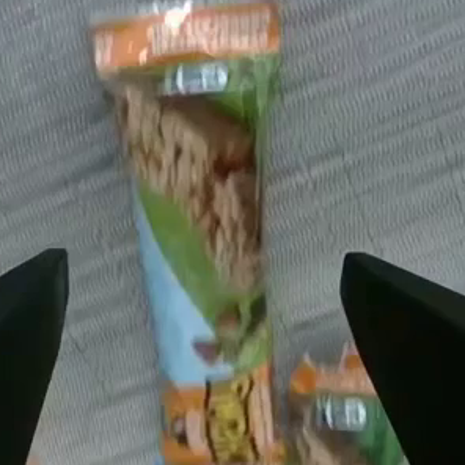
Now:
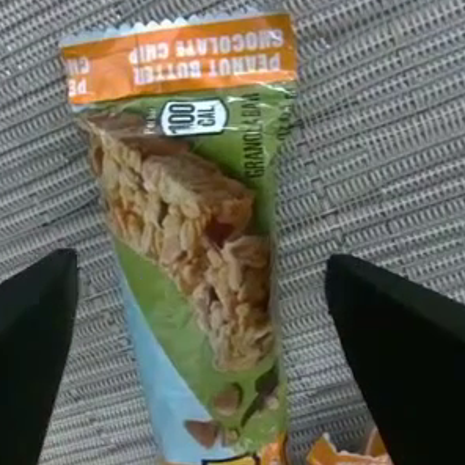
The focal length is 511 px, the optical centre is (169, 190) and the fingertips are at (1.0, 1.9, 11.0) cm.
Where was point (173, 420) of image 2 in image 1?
[181, 339]
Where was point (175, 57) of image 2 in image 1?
[184, 33]
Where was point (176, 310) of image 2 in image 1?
[186, 239]
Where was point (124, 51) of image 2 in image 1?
[143, 28]
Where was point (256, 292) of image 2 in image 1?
[252, 223]
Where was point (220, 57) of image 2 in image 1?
[221, 33]
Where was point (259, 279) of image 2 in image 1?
[254, 212]
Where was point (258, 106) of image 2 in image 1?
[252, 71]
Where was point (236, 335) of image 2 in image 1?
[236, 259]
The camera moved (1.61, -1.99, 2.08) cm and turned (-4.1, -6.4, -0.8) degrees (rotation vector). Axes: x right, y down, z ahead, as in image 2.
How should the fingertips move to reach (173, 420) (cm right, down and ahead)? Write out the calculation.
In image 1: (181, 339)
Lens distortion: small
With the camera's turn undone = (181, 339) rotated by (4.1, 6.4, 0.8) degrees = (236, 302)
Disparity in y = 302 - 420 = -118 px
Pixels from centre = 302 - 190 = 112 px
Depth = (focal length * move down - pixels from centre * move ahead) / disparity = (511 * (-1.99) - 112 * 2.08) / (-118) = (-1016.89 - 232.96) / (-118) = -1249.85 / (-118) = 10.6 cm
Right of the camera = (x - centre x) * depth / focal length = (173 - 169) * 10.6 / 511 = 0.1 cm
Down from the camera = (y - centre y) * depth / focal length = (420 - 190) * 10.6 / 511 = 4.8 cm
From the fingertips = (right, down, depth) - fingertips = (0.1, 4.8, 10.6) - (1.0, 1.9, 11.0) = (-0.9, 2.9, -0.4) cm
Would the fingertips close on that exact spot? no
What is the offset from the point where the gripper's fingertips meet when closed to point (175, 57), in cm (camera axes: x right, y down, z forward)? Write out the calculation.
In image 1: (184, 33)
Lens distortion: small
With the camera's turn undone = (184, 33) rotated by (4.1, 6.4, 0.8) degrees = (245, -9)
Disparity in x = 245 - 175 = 70 px
Pixels from centre = 245 - 169 = 76 px
Depth = (focal length * move right - pixels from centre * move ahead) / disparity = (511 * 1.61 - 76 * 2.08) / 70 = (822.71 - 158.08) / 70 = 664.63 / 70 = 9.5 cm
Right of the camera = (x - centre x) * depth / focal length = (175 - 169) * 9.5 / 511 = 0.1 cm
Down from the camera = (y - centre y) * depth / focal length = (57 - 190) * 9.5 / 511 = -2.5 cm
From the fingertips = (right, down, depth) - fingertips = (0.1, -2.5, 9.5) - (1.0, 1.9, 11.0) = (-0.9, -4.4, -1.5) cm
Would the fingertips close on that exact spot? no
